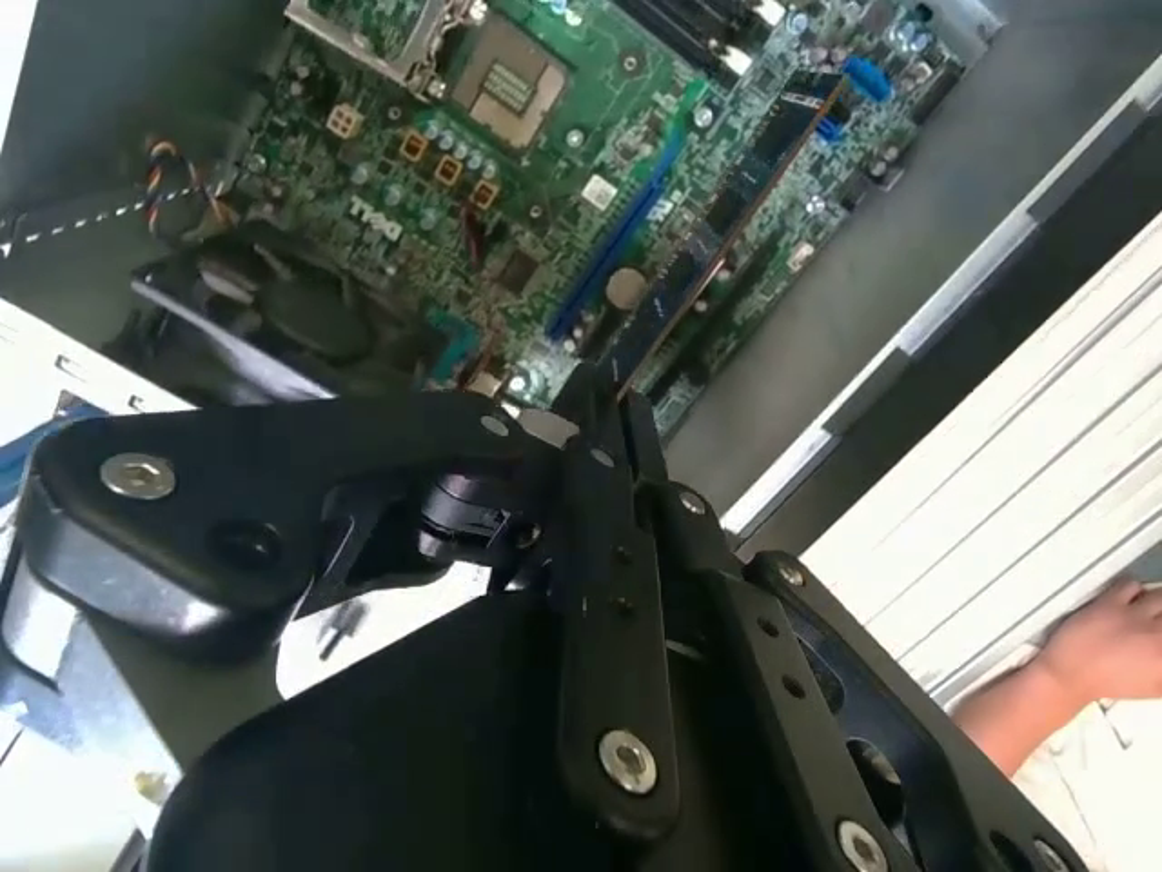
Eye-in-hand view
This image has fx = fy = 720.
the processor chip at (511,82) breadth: 40 millimeters
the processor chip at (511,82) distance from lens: 313 millimeters
